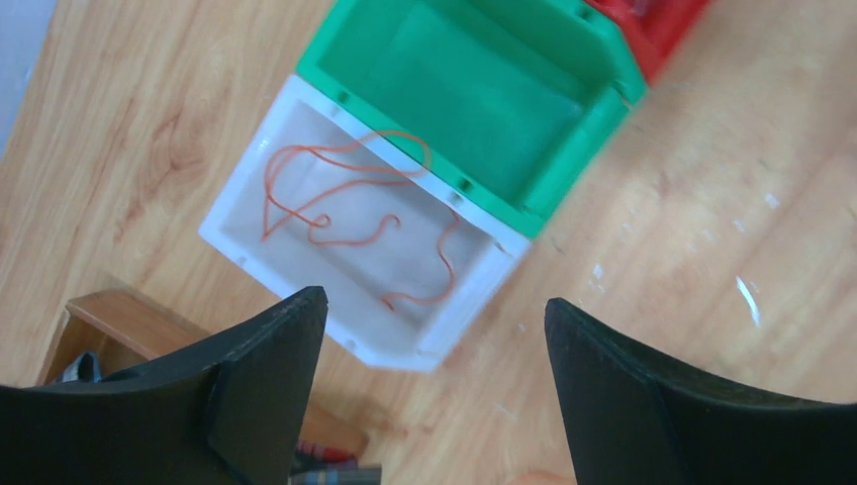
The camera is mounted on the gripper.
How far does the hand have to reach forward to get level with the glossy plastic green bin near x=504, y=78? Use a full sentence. Projected onto the approach axis, the distance from the fingertips to the glossy plastic green bin comes to 216 mm.
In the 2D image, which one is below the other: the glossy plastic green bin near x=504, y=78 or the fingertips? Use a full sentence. The fingertips appear below the glossy plastic green bin near x=504, y=78 in the 2D image.
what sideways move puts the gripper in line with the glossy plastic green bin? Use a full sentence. The lateral move that lines the hand up with the glossy plastic green bin is 46 mm to the right.
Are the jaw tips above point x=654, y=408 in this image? Yes.
